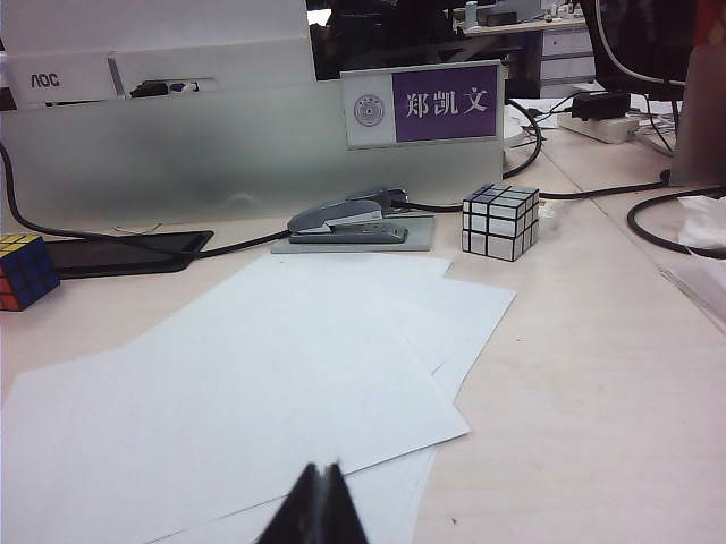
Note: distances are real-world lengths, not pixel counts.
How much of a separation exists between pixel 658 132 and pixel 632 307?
0.52 meters

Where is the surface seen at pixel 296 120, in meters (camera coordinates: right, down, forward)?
(-0.089, -0.182, 0.627)

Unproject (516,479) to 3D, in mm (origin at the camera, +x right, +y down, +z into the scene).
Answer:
(80, 114, 281)

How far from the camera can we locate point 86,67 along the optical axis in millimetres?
798

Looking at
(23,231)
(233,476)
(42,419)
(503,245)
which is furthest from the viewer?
(23,231)

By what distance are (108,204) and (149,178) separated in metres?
0.07

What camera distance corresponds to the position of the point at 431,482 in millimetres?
285

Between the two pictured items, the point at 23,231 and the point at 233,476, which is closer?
the point at 233,476

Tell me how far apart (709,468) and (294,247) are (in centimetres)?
42.7

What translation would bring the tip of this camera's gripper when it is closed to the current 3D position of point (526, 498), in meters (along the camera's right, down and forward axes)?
(0.091, 0.082, 0.175)

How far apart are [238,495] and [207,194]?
47.6cm

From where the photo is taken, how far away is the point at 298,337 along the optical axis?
1.392 feet

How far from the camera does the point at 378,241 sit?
1.853 feet

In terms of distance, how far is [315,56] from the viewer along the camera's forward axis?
0.73 metres

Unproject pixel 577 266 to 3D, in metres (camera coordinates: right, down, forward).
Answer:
(0.194, -0.003, 0.483)

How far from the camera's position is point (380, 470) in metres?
0.29

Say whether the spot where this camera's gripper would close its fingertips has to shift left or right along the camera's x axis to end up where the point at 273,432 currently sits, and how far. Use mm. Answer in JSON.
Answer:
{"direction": "left", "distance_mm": 52}

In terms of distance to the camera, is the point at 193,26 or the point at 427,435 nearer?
the point at 427,435

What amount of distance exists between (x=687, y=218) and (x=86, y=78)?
84.8cm

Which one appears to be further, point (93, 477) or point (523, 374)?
point (523, 374)

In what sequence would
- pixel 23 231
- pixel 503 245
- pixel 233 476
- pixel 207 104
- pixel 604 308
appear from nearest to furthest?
1. pixel 233 476
2. pixel 604 308
3. pixel 503 245
4. pixel 207 104
5. pixel 23 231

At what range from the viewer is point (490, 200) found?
19.82 inches

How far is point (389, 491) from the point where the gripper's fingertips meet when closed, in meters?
0.20

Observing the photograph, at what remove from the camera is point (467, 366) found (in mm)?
369

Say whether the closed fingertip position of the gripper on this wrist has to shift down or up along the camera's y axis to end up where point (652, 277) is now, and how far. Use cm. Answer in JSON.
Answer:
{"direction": "up", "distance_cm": 3.1}

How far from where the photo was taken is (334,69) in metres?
0.74

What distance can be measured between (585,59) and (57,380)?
3979mm
